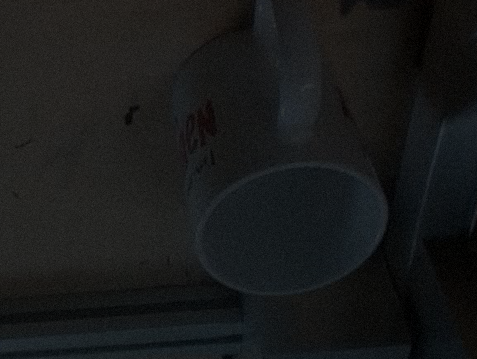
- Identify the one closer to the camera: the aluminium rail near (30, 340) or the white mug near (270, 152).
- The white mug.
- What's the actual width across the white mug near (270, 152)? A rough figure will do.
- 75 millimetres.
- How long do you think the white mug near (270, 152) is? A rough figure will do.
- 120 millimetres.
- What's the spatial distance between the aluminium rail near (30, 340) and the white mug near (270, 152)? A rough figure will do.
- 219 millimetres.
